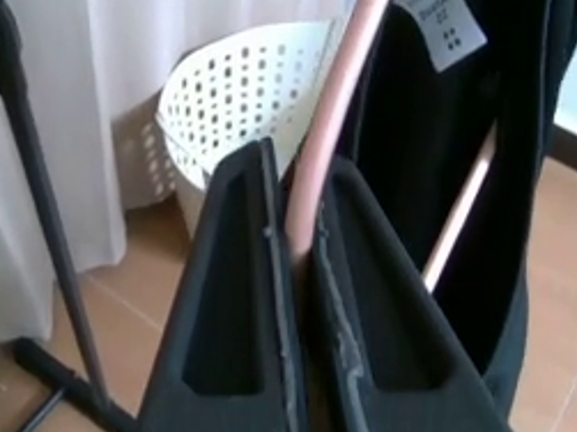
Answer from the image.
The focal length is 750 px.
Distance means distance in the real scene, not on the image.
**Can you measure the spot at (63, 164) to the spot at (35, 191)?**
~0.39 m

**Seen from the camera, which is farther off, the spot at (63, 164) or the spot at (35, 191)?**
the spot at (63, 164)

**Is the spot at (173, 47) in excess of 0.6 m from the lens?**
yes

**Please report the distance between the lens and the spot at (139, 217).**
~1.47 m

